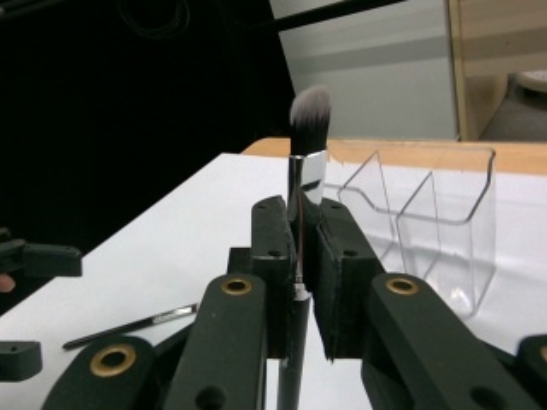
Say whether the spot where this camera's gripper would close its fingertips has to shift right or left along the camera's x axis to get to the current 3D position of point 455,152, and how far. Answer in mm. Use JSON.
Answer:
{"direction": "right", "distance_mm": 117}

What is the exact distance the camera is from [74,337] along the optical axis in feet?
1.22

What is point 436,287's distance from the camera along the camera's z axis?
25.9 centimetres

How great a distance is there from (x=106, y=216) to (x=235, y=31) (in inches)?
32.84

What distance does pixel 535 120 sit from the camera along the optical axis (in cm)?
150.6

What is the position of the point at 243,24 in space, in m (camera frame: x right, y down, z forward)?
(-0.114, -0.683, 1.400)

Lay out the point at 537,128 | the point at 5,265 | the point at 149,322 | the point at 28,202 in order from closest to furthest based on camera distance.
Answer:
the point at 5,265 → the point at 149,322 → the point at 28,202 → the point at 537,128

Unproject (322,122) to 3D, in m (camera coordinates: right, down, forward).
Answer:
(0.011, -0.019, 0.087)

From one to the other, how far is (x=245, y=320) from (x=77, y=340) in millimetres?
374

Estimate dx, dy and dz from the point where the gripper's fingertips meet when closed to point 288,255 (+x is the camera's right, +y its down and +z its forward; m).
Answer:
(-0.003, 0.002, -0.032)

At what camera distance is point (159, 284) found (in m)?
0.40

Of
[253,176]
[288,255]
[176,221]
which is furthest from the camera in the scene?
[253,176]

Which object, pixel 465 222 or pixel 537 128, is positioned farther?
pixel 537 128

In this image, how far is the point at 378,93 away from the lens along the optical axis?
151.8 cm

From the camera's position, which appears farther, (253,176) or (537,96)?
(537,96)

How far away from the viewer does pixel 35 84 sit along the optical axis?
42.52 inches

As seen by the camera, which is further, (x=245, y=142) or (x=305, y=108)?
(x=245, y=142)

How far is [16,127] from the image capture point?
105.7cm

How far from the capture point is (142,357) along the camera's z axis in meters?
0.05

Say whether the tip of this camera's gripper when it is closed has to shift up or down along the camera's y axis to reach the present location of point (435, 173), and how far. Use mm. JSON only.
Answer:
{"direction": "up", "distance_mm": 31}

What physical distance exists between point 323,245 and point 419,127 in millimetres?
1564

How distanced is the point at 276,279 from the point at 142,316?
13.01 inches

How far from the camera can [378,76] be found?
1.47 metres

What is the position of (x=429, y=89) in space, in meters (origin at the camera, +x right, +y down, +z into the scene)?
(0.581, -0.429, 1.393)

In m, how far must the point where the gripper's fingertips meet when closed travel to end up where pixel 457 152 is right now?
0.19

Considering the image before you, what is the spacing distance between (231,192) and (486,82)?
4.646 feet

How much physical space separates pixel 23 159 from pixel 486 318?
123.4 centimetres
